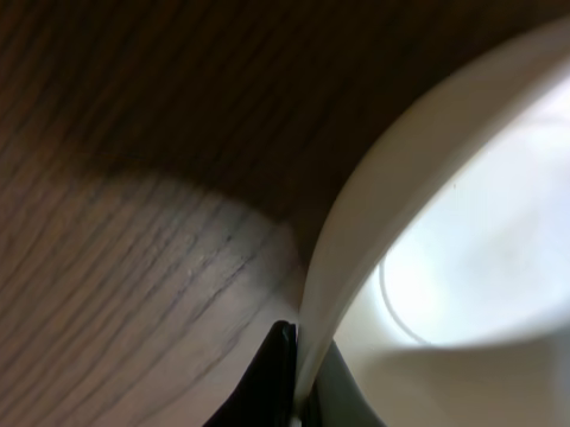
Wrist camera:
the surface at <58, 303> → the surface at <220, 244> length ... 2 inches
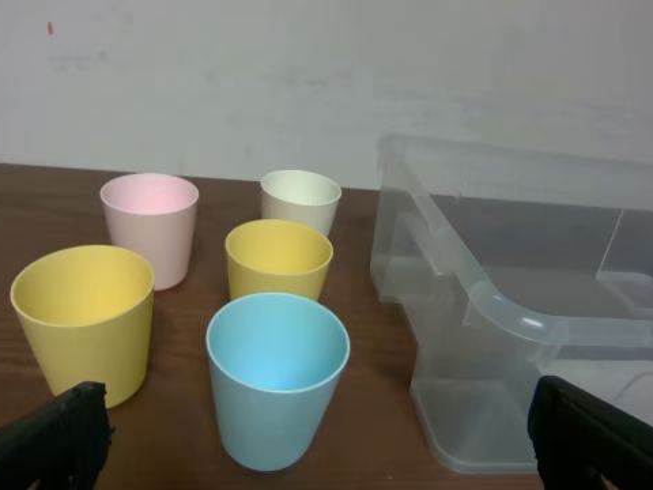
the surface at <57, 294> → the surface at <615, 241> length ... 22 inches
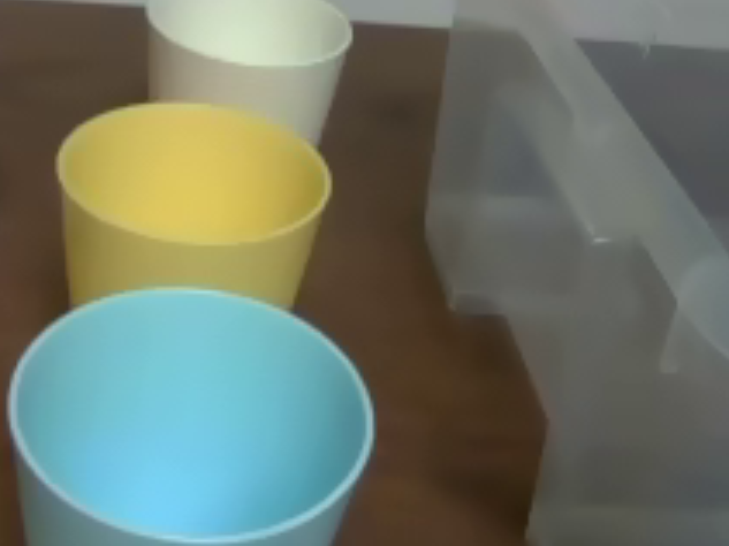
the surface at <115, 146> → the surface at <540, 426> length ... 7 inches
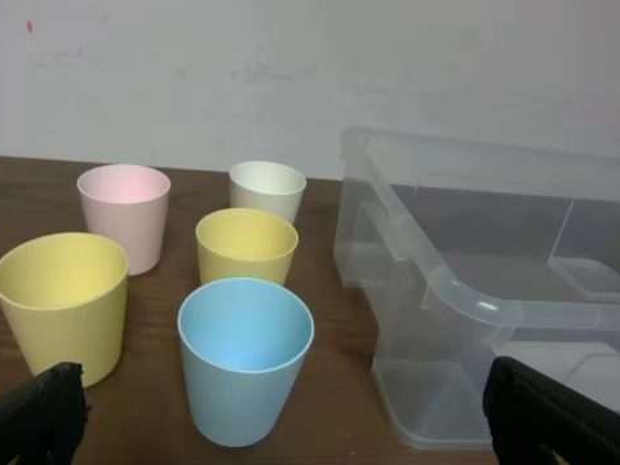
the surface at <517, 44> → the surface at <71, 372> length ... 26 inches
